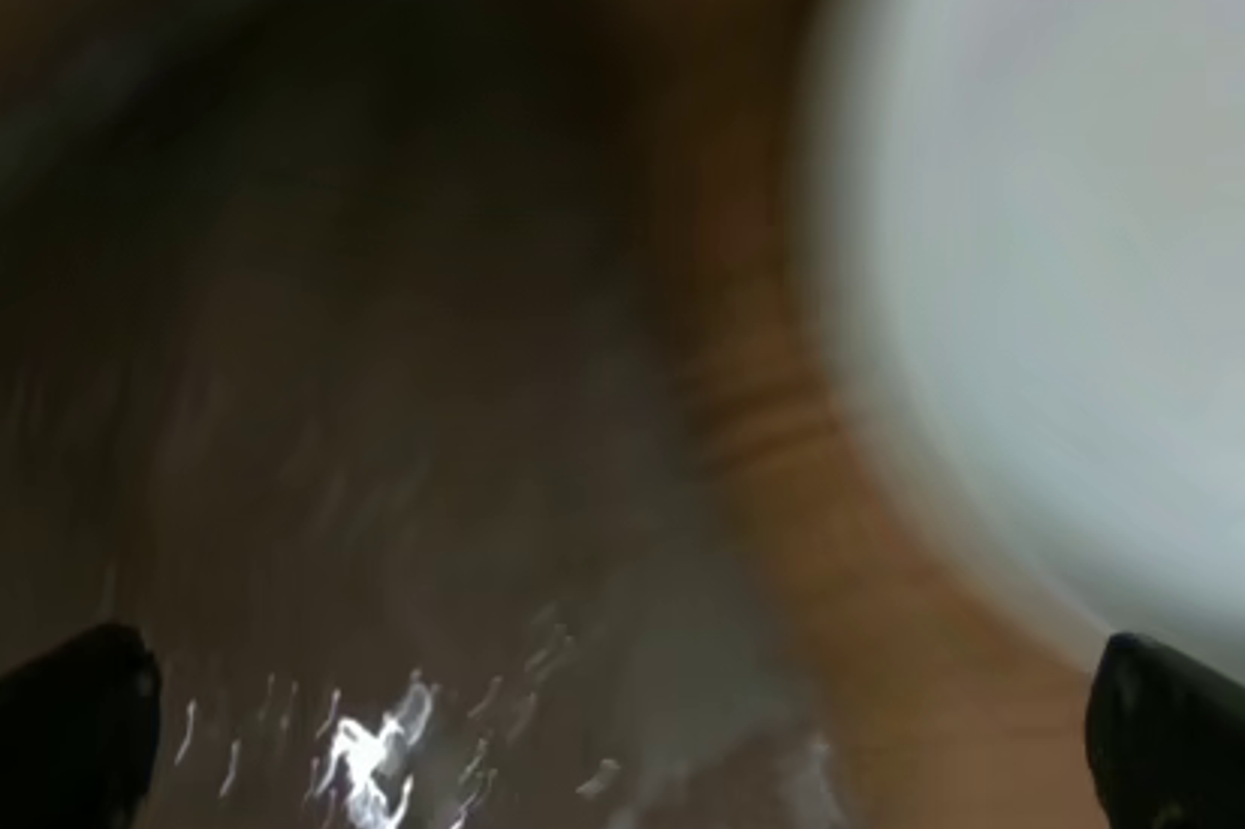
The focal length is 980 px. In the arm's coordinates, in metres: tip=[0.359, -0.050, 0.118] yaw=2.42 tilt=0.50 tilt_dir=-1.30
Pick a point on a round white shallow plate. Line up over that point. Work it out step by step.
Round white shallow plate: at (1207, 116)
Spot straight below the gripper: (869, 395)
Error right in the picture ≈ 0.058 m
Error up in the picture ≈ 0.059 m
Picture right, in the arm's axes = (cos(yaw), sin(yaw)) = (cos(2.42), sin(2.42)) = (-0.751, 0.661)
Picture up, in the arm's axes = (-sin(yaw), cos(yaw)) = (-0.661, -0.751)
Move = error right · picture right + error up · picture up = 0.058 · (-0.751, 0.661) + 0.059 · (-0.661, -0.751) = (-0.083, -0.006) m
New position = tip + move = (0.359, -0.050) + (-0.083, -0.006) = (0.276, -0.056) m
Distance to move = √((-0.083)² + (-0.006)²) = 0.083 m
Already lined up (within 0.02 m)? 0.083 ≥ 0.02, so no
